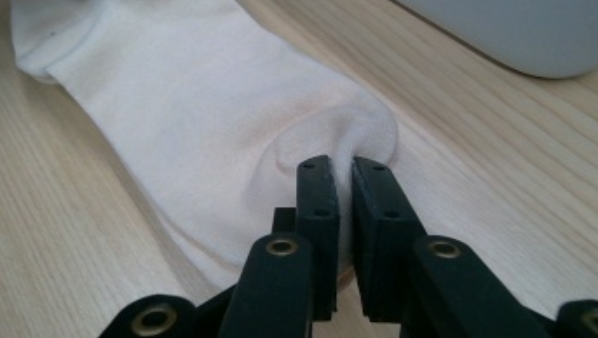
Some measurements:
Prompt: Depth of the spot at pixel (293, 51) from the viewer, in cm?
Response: 16.0 cm

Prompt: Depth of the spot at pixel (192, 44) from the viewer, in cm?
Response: 16.7 cm

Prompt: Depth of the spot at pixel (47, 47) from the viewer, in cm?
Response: 17.3 cm

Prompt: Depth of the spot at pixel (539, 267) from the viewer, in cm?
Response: 11.9 cm

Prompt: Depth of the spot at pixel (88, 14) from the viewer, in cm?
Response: 17.0 cm

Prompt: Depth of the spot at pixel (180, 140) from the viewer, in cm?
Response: 14.2 cm

